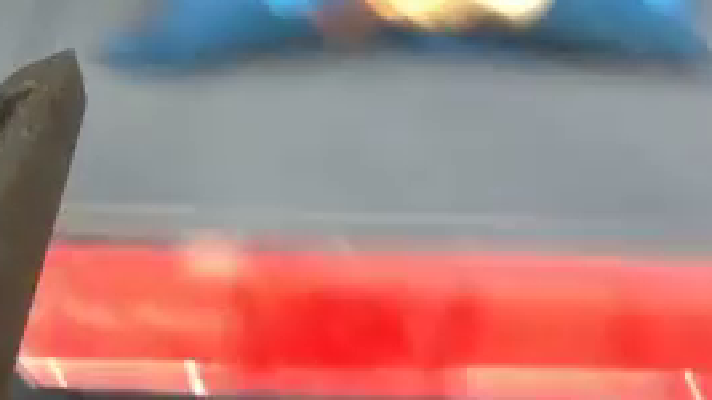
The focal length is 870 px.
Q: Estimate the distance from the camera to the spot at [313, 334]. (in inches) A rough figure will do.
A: Around 10 inches.
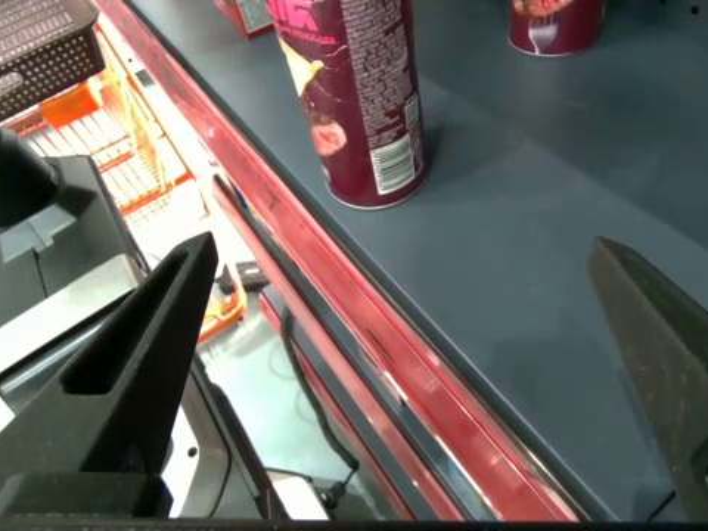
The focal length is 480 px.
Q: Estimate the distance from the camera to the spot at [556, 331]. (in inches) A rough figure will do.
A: Around 9 inches.
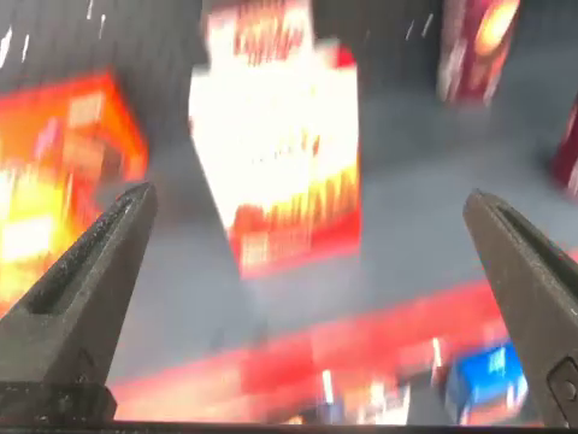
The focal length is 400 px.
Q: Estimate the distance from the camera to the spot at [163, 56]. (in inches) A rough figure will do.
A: Around 16 inches.
